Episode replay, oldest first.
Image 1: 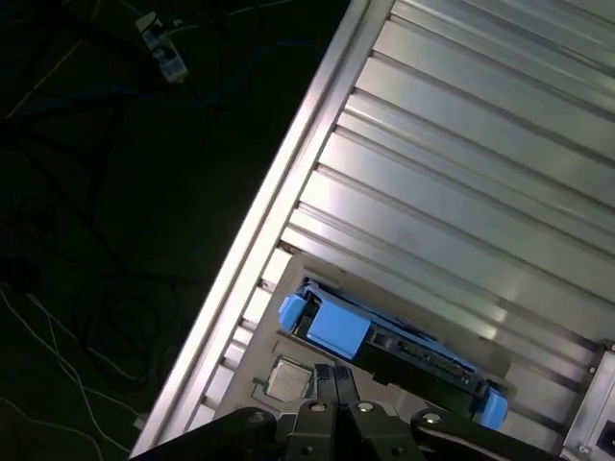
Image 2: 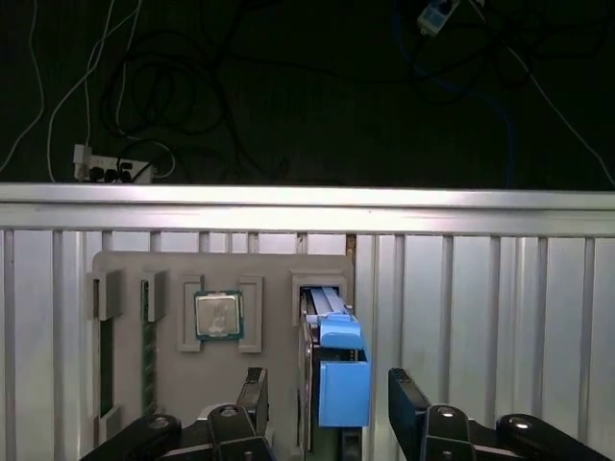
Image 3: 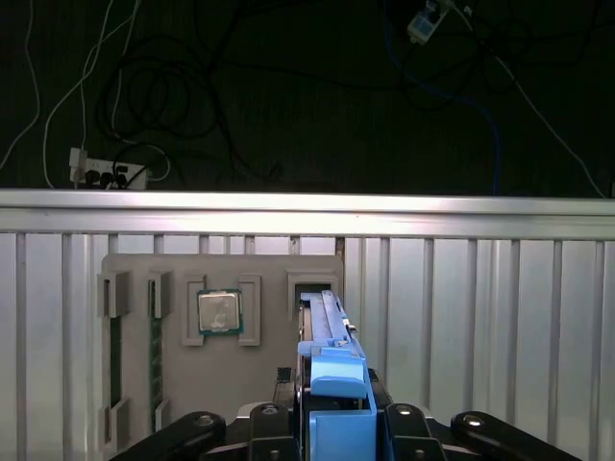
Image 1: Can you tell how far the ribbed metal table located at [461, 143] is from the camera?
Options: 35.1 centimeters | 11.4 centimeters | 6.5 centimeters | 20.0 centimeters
35.1 centimeters
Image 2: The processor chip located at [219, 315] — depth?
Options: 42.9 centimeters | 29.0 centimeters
29.0 centimeters
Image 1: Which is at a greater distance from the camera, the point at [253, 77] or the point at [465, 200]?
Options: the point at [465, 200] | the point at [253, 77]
the point at [253, 77]
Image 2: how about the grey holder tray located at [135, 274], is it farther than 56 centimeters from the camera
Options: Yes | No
No
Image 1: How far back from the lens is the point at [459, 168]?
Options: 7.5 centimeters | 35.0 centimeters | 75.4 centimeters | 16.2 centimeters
35.0 centimeters
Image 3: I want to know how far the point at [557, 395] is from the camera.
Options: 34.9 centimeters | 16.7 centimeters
34.9 centimeters
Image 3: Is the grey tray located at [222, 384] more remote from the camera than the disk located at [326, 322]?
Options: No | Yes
Yes
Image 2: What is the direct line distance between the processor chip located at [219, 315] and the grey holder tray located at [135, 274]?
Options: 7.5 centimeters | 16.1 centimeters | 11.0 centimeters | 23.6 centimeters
7.5 centimeters
